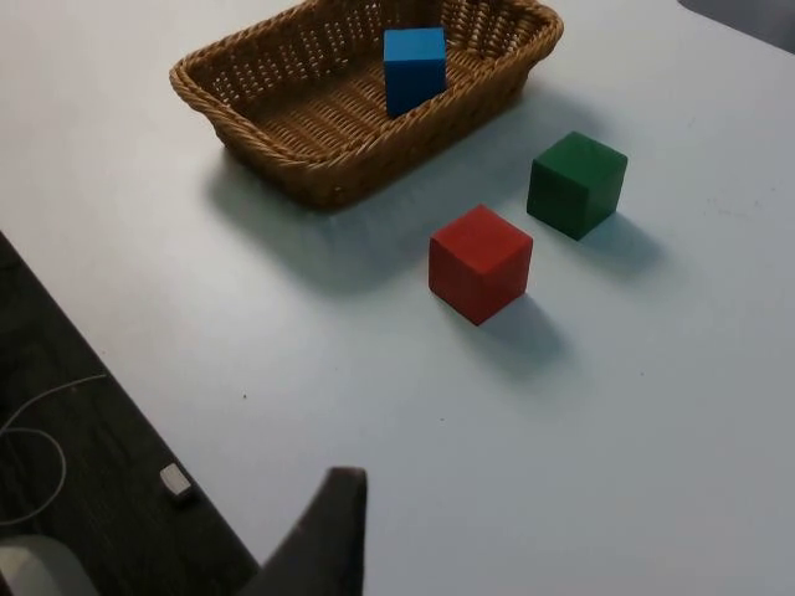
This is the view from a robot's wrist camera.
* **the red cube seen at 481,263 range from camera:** 479 mm
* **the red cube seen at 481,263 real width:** 76 mm
